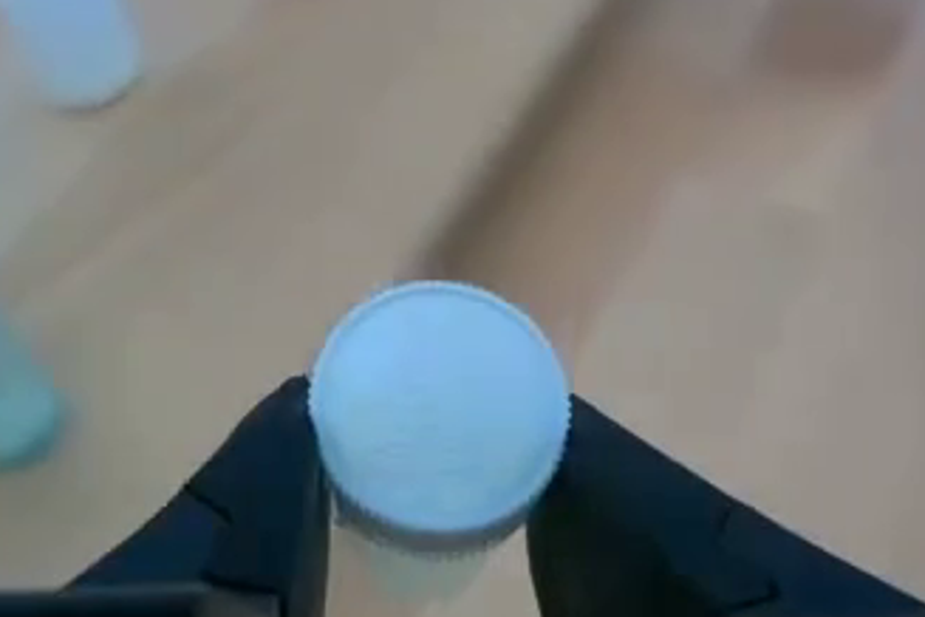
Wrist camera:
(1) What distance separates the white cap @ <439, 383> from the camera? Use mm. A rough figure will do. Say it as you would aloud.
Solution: ninety-two millimetres
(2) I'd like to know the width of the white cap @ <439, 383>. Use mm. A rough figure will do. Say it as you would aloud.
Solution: twenty-five millimetres
